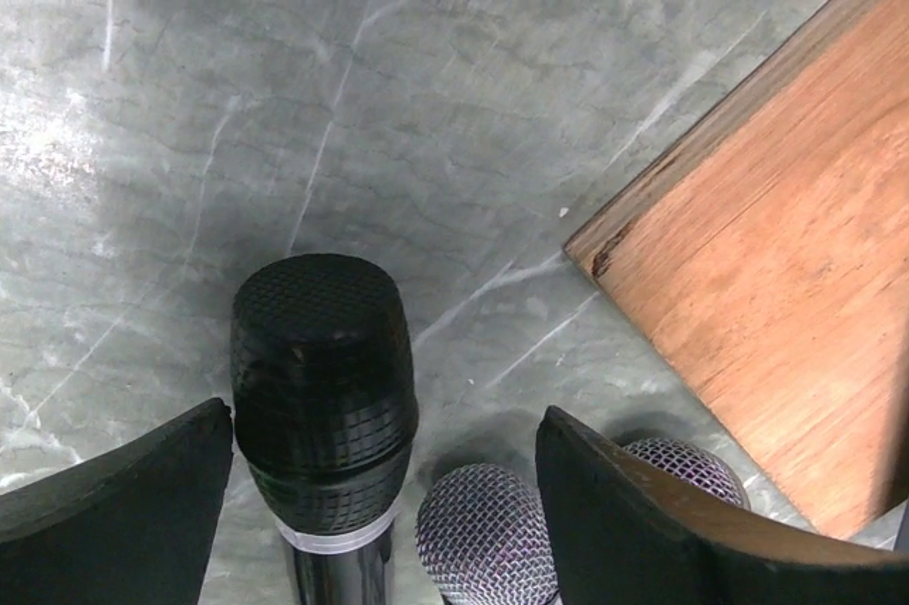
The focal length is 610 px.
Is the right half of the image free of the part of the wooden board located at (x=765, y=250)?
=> No
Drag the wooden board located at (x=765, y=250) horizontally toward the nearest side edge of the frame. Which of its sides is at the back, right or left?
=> Left
